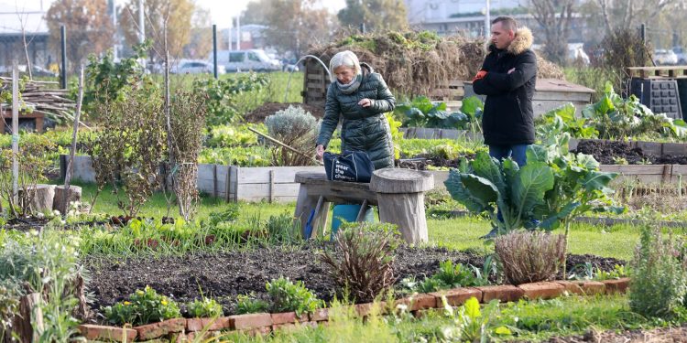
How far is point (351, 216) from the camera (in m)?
15.852
